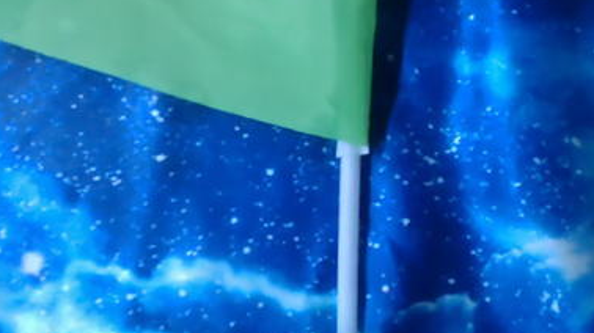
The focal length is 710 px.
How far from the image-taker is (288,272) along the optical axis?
10.60 inches

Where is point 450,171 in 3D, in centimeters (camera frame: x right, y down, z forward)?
(5.8, 0.2, 26.3)

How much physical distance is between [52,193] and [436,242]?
0.487ft

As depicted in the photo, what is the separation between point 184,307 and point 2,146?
0.096 meters

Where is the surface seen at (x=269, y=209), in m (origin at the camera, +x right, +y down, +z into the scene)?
(-0.010, 0.017, 0.273)

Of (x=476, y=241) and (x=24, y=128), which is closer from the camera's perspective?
(x=476, y=241)

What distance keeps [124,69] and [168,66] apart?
0.68 inches

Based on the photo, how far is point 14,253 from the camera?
28.3 centimetres

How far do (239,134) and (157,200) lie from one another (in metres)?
0.040

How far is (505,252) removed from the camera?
25.7 cm

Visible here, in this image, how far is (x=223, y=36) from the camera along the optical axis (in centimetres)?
27.9

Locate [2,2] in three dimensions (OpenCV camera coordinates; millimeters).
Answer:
(-113, -64, 286)

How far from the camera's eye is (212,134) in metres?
0.278

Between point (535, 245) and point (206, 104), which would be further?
point (206, 104)

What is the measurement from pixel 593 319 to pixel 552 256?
0.087 ft

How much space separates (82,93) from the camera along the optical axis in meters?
0.286

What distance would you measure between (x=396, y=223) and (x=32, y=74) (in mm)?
154

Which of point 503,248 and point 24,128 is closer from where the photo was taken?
point 503,248

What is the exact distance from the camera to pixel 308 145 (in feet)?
0.896

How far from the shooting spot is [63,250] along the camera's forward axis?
0.281 m

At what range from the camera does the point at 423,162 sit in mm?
265
